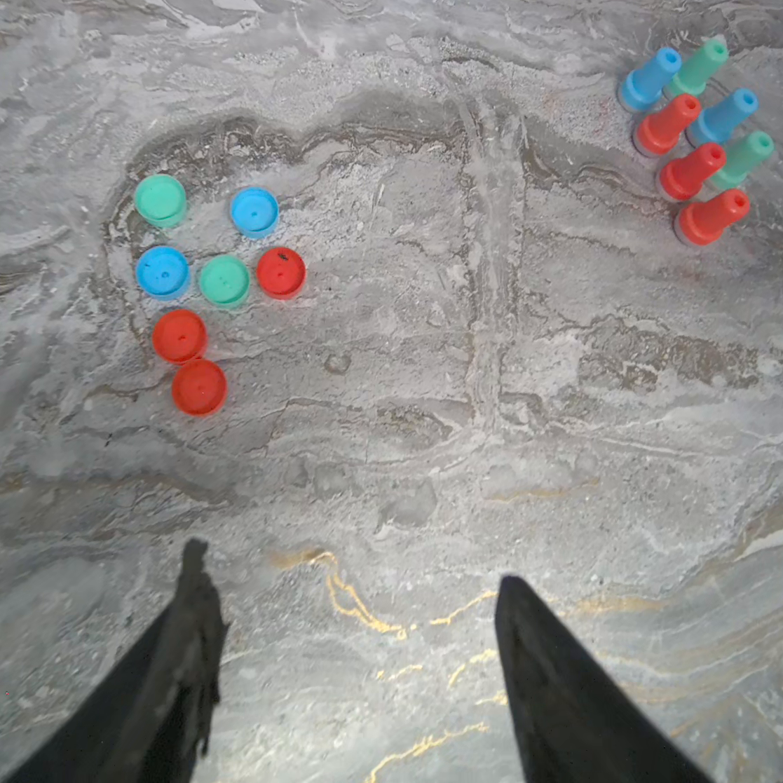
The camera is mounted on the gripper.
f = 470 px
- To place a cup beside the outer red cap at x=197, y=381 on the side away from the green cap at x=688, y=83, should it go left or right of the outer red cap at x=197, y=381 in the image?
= left
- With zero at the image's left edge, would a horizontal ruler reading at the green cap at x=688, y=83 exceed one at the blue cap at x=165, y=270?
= yes
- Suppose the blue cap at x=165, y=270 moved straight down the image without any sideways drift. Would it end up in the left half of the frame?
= yes
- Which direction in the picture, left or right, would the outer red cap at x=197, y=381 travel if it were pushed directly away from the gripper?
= left
